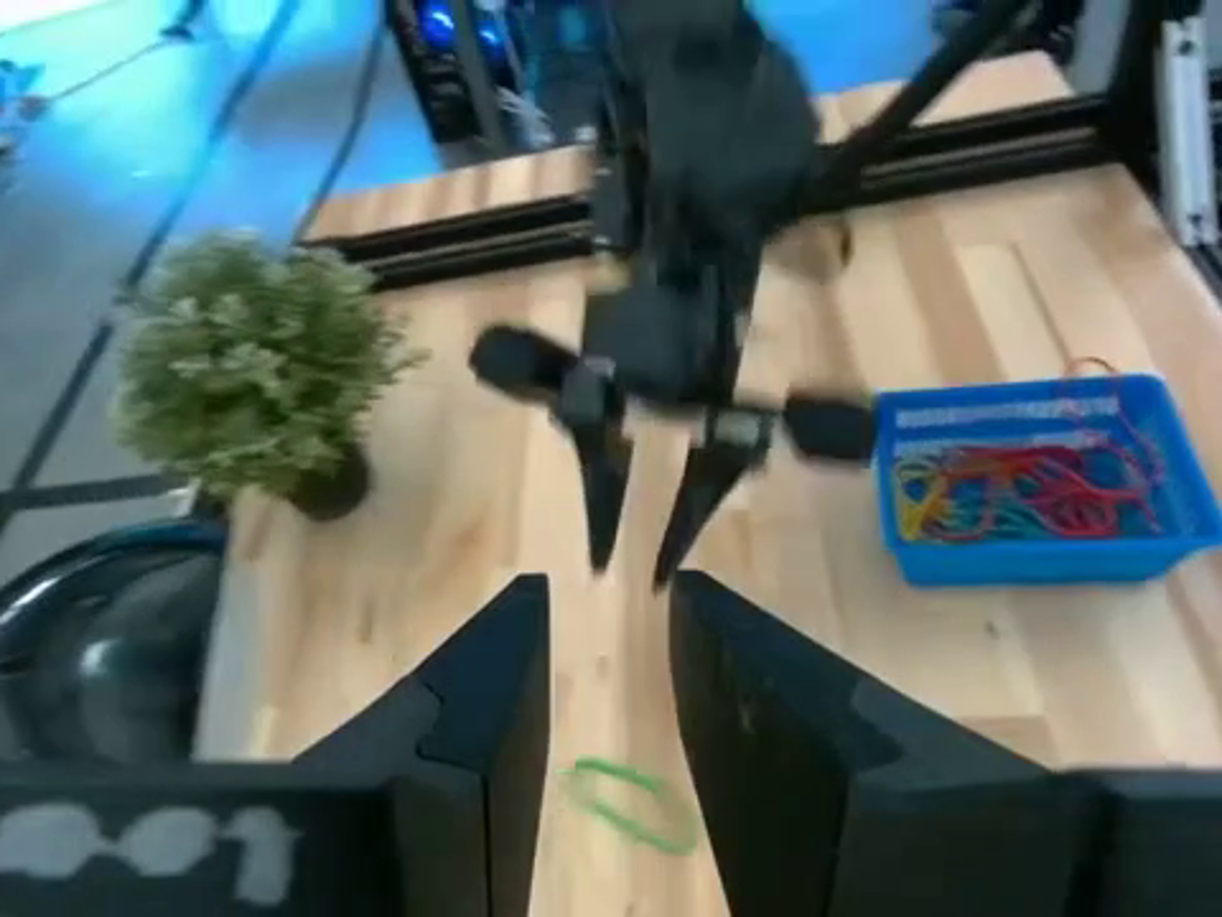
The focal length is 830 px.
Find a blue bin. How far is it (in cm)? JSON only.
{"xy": [1062, 408], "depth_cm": 47.8}
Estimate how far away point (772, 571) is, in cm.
50.3
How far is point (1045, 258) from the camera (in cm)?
60.7
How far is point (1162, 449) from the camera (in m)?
0.441
